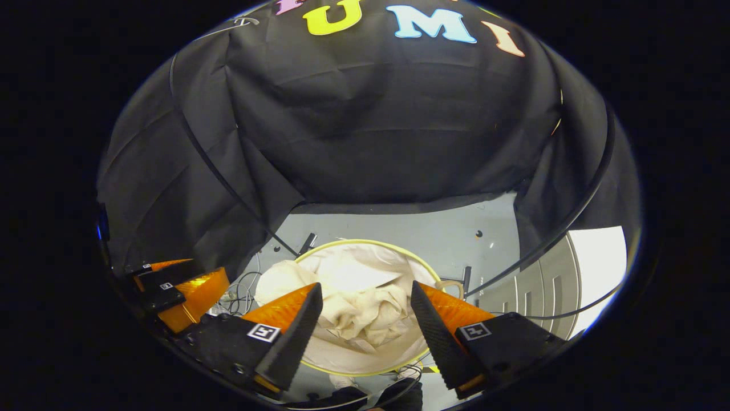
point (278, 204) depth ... 1044mm
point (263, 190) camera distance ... 951mm
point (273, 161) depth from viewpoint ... 844mm
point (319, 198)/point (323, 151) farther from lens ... Point (319, 198)
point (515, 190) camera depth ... 990mm
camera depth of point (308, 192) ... 1027mm
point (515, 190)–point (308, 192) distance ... 1412mm
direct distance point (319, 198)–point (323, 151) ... 360mm
